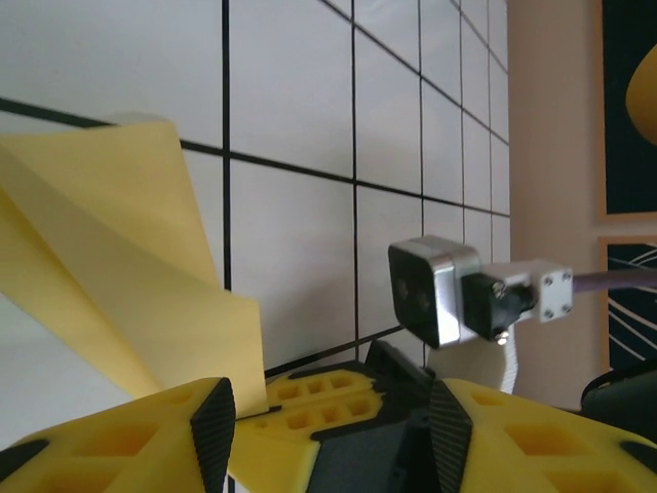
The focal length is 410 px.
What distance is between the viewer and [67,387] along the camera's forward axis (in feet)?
0.408

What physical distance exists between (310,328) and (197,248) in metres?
0.082

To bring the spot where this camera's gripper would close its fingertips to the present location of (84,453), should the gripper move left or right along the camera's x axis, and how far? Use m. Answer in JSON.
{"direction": "left", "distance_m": 0.039}

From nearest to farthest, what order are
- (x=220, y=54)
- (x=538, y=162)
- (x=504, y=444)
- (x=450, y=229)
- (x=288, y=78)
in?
(x=504, y=444) → (x=220, y=54) → (x=288, y=78) → (x=450, y=229) → (x=538, y=162)

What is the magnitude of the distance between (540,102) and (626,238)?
0.740 ft

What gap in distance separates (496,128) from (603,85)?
6.98 inches

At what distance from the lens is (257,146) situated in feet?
0.618

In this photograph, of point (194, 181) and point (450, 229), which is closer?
point (194, 181)

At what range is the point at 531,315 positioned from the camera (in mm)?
159

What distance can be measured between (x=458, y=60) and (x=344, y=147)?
24.1 cm

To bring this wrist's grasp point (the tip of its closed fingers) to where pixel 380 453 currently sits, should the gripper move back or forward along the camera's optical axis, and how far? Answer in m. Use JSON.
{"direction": "forward", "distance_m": 0.057}

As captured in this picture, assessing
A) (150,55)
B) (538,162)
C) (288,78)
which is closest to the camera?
(150,55)

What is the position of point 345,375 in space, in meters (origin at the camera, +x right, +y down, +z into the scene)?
(0.009, 0.057, 0.184)

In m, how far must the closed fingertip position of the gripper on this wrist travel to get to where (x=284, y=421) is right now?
0.071

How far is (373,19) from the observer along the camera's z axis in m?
0.273

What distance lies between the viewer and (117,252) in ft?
0.449

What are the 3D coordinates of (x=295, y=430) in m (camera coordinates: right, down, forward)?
(-0.012, 0.067, 0.149)

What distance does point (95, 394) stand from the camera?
0.430ft

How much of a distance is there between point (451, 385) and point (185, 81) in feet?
0.475

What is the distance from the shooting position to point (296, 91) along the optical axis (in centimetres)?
21.0

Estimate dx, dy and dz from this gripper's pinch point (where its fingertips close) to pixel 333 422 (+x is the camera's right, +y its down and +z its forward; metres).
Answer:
(0.001, 0.031, 0.059)

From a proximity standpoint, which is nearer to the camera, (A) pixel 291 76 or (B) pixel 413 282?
(B) pixel 413 282

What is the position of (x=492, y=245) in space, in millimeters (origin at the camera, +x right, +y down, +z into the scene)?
(203, -4, 495)

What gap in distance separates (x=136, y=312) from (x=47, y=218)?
4.1cm

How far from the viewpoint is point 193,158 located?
6.34 inches

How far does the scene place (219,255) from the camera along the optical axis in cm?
17.1

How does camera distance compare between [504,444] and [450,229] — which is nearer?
[504,444]
